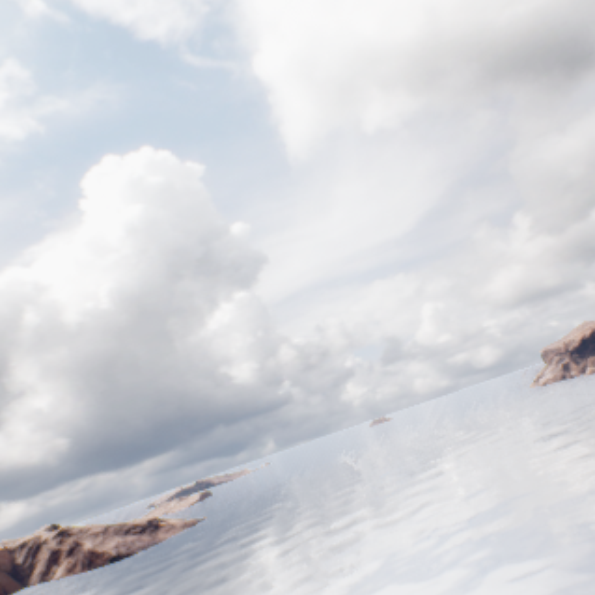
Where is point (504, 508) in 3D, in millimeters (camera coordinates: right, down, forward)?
(19221, 19708, 52017)

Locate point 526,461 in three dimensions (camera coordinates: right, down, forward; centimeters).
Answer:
(2867, 2079, 7004)

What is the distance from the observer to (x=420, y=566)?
44196 millimetres

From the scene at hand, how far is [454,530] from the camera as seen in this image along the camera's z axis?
2000 inches

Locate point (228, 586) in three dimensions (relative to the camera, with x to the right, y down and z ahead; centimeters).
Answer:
(-671, 3032, 6154)

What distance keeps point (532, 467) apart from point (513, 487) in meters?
8.30

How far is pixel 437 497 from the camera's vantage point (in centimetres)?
6840

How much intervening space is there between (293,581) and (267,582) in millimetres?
4107

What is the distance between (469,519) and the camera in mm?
52719

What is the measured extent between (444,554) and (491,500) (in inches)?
561

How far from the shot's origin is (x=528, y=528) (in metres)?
43.3

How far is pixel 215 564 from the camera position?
7748 cm

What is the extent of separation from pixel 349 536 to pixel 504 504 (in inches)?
745

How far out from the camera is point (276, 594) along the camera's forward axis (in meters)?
51.6

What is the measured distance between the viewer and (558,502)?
47.3 metres

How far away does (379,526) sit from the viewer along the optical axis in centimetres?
6365
